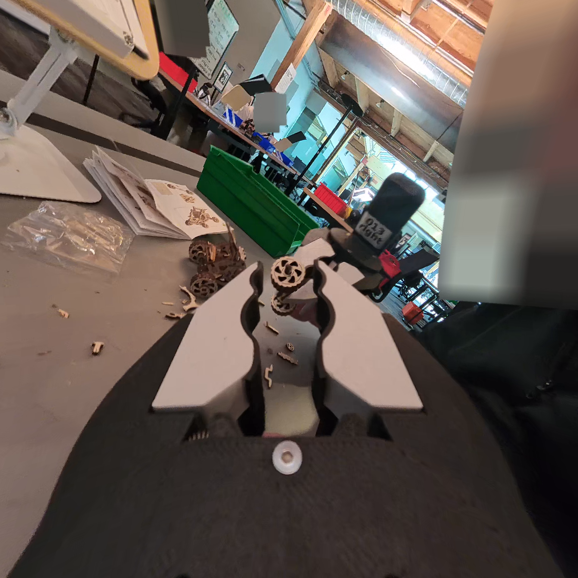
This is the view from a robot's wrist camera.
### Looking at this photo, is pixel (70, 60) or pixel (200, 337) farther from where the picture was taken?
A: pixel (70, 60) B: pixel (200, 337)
A

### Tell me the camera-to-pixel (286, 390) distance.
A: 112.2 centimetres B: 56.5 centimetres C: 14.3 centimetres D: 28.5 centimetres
D

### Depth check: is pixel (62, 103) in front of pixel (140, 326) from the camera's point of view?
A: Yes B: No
B

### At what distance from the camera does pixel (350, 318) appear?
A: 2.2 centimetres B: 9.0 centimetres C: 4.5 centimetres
B

